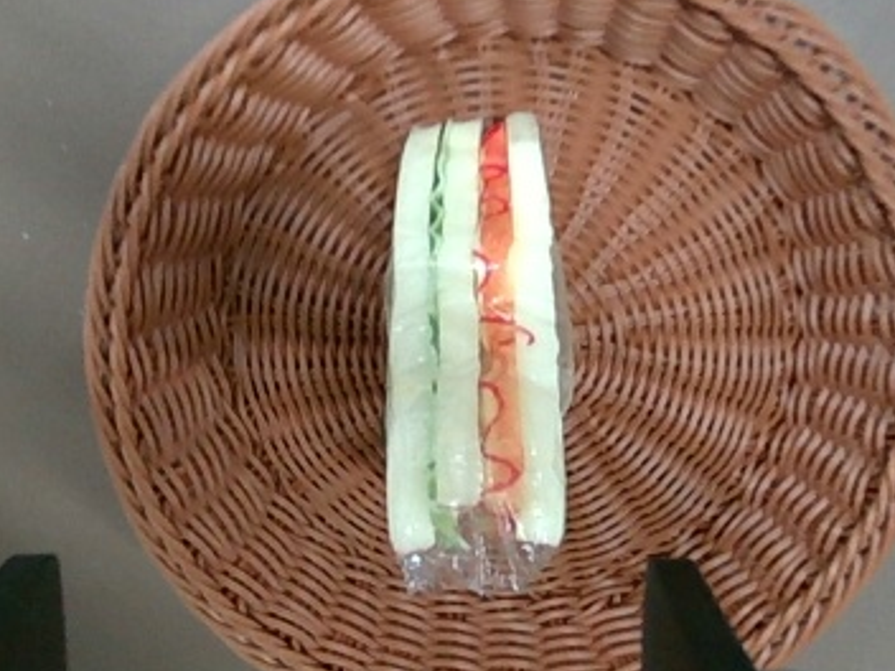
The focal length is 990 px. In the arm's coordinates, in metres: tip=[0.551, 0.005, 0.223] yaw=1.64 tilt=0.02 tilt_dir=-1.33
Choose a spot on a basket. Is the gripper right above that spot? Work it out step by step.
Basket: pixel (758, 296)
Where the gripper would land: (397, 365)
Error right in the picture: about 0.129 m
Error up in the picture: about 0.002 m
Picture right, in the arm's axes = (cos(yaw), sin(yaw)) = (cos(1.64), sin(1.64)) = (-0.069, 0.998)
Picture up, in the arm's axes = (-sin(yaw), cos(yaw)) = (-0.998, -0.069)
Move = error right * picture right + error up * picture up = 0.129 * (-0.069, 0.998) + 0.002 * (-0.998, -0.069) = (-0.011, 0.129) m
New position = tip + move = (0.551, 0.005) + (-0.011, 0.129) = (0.540, 0.134) m
Length of the move = sqrt((-0.011)^2 + 0.129^2) = 0.129 m
Lined up (within 0.02 m)? 0.129 >= 0.02, so no
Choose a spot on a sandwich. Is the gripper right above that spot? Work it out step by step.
Sandwich: pixel (479, 359)
Where the gripper would land: (397, 365)
Error right in the picture: about 0.023 m
Error up in the picture: about 0.001 m
Picture right, in the arm's axes = (cos(yaw), sin(yaw)) = (cos(1.64), sin(1.64)) = (-0.069, 0.998)
Picture up, in the arm's axes = (-sin(yaw), cos(yaw)) = (-0.998, -0.069)
Move = error right * picture right + error up * picture up = 0.023 * (-0.069, 0.998) + 0.001 * (-0.998, -0.069) = (-0.003, 0.023) m
New position = tip + move = (0.551, 0.005) + (-0.003, 0.023) = (0.548, 0.028) m
Length of the move = sqrt((-0.003)^2 + 0.023^2) = 0.023 m
Lined up (within 0.02 m)? 0.023 >= 0.02, so no
